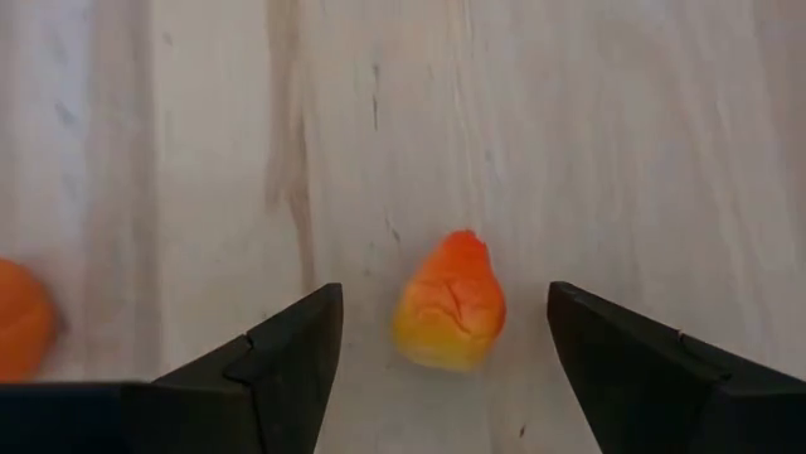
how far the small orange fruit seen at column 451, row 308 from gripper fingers 1.8 centimeters
